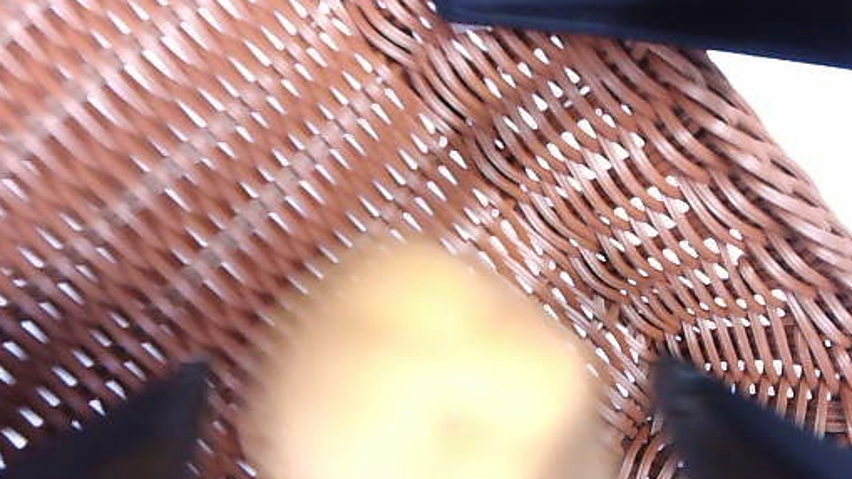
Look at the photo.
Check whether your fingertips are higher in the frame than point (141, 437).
yes
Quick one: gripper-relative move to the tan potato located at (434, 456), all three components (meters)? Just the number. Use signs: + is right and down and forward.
0.000, 0.038, 0.027
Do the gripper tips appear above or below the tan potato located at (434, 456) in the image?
above
